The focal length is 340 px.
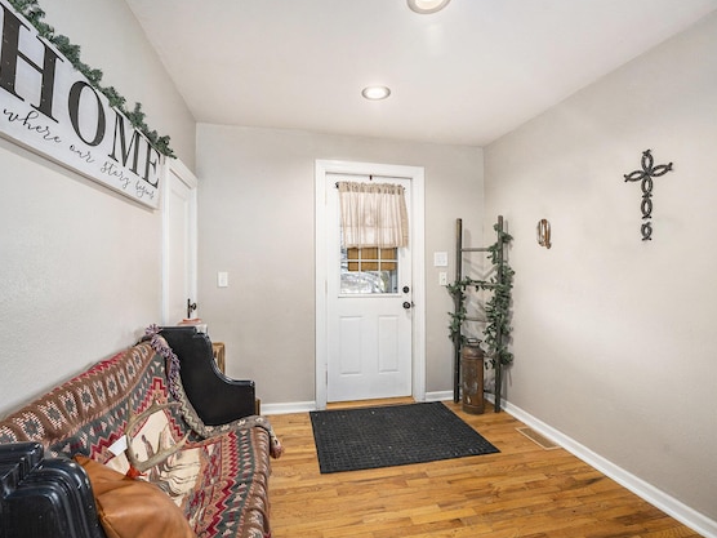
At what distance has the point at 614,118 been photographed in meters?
2.15

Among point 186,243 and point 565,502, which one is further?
point 186,243

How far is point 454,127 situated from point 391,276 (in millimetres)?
1458

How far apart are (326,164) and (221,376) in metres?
2.03

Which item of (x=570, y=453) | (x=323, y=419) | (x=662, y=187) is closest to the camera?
(x=662, y=187)

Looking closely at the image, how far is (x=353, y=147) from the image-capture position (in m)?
3.14

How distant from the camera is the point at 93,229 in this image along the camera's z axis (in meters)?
1.26

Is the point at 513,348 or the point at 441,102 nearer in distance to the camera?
the point at 441,102

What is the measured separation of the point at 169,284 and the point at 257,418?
102cm

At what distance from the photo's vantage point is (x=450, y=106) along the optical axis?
2594 millimetres

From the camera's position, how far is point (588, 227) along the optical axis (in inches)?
92.3

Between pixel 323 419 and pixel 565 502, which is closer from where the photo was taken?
pixel 565 502

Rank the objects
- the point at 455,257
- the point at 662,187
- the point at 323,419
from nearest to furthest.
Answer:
1. the point at 662,187
2. the point at 323,419
3. the point at 455,257

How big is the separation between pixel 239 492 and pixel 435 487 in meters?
1.26

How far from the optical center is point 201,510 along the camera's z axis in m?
1.19

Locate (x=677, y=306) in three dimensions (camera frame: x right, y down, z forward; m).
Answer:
(1.67, 0.19, 1.84)

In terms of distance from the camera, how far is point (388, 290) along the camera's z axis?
3.34 m

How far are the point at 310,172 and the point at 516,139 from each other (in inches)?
72.7

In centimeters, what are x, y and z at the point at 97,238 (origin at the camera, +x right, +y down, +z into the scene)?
(-102, -12, 129)

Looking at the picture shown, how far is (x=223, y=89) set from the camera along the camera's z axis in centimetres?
231

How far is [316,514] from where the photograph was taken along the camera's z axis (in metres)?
1.77

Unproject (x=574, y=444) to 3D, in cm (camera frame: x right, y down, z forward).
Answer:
(150, 122, 242)

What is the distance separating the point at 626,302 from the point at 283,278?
2.45 m
